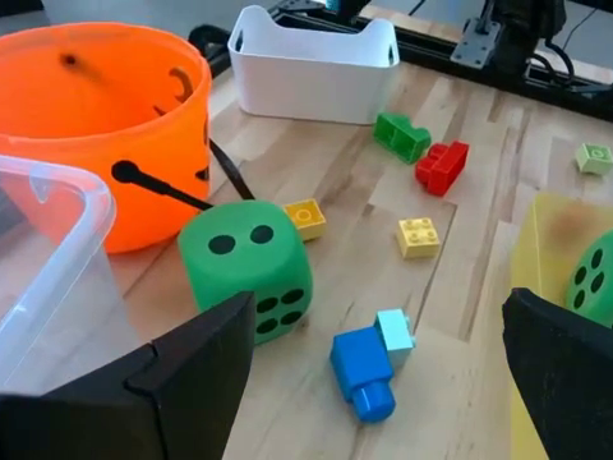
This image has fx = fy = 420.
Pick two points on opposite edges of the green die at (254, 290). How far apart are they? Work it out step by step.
True size: about 10.6 cm
Opposite edges: (228, 203), (270, 340)
Size in pixels = sqrt((270 - 228)^2 + (340 - 203)^2) = 143 px
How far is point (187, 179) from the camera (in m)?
0.329
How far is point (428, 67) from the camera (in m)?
0.640
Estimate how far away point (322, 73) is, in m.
0.460
